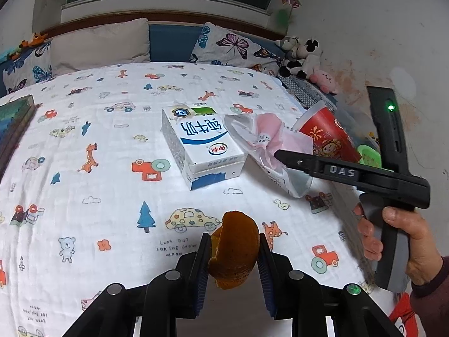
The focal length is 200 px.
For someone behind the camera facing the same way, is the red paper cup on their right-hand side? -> Yes.
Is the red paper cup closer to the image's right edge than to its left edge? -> Yes.
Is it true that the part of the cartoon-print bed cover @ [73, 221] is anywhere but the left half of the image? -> No.
